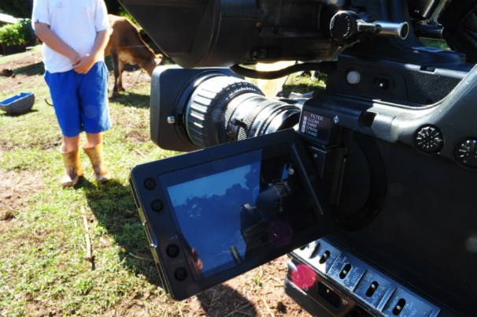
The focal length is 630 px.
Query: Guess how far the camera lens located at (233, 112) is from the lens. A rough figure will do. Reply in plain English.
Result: The camera lens located at (233, 112) is at a depth of 74 cm.
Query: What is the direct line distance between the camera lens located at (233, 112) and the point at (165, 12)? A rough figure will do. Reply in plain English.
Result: distance from the camera lens located at (233, 112) to the point at (165, 12) is roughly 18 cm
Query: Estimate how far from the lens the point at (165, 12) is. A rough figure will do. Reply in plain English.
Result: The distance from the camera to the point at (165, 12) is 59 cm.
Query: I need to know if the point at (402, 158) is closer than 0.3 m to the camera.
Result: No
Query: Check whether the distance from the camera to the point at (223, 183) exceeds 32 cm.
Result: Yes
